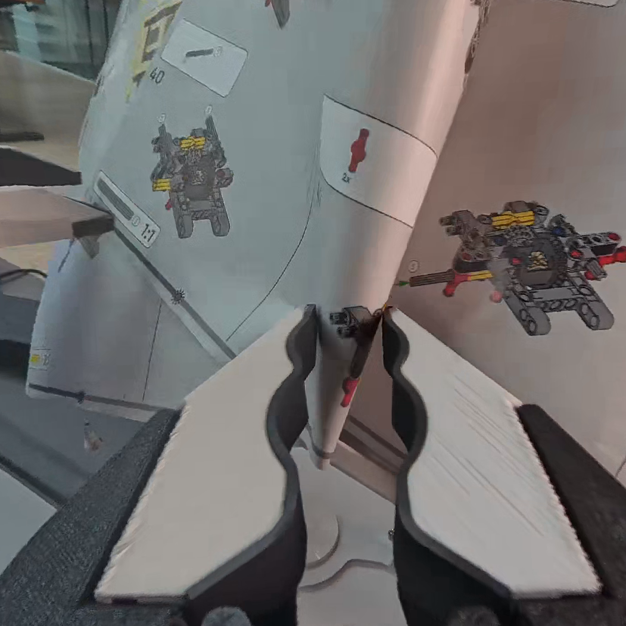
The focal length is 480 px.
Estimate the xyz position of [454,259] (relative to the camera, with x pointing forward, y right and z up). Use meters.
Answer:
(0.178, 0.054, 0.019)

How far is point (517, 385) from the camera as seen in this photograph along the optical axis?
16.4 centimetres

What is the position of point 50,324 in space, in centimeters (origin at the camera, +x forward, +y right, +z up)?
(24.3, -12.3, -0.8)

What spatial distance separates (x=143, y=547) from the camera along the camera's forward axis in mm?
68

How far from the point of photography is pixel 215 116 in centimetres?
20.4

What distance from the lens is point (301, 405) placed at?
11.0cm

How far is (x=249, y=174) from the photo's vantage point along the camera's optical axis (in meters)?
0.187

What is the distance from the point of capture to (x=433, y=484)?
7.4 centimetres

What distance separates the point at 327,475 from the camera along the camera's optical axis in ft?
1.229

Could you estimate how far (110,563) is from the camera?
0.215ft

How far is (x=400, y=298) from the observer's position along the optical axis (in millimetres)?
183

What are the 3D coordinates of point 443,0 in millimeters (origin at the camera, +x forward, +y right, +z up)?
(125, 34, 76)
